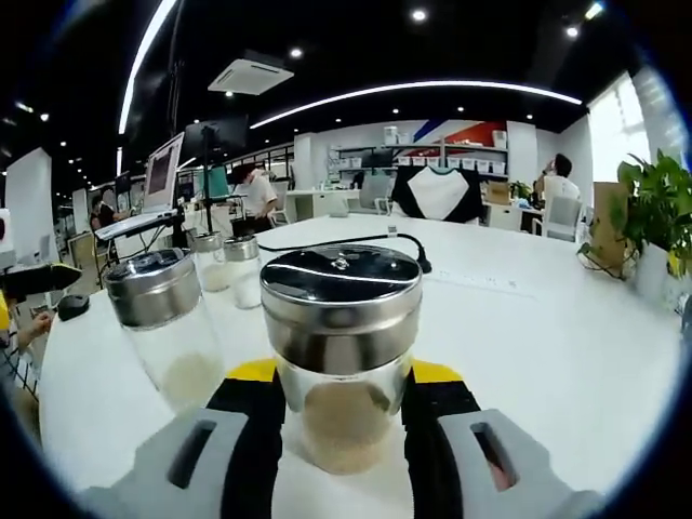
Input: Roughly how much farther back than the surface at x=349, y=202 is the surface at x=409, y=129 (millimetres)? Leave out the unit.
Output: 1266
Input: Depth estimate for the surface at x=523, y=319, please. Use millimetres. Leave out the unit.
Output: 213
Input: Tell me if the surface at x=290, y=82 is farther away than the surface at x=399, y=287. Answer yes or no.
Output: Yes
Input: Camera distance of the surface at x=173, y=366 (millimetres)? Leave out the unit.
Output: 77
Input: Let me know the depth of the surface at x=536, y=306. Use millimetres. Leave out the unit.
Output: 232
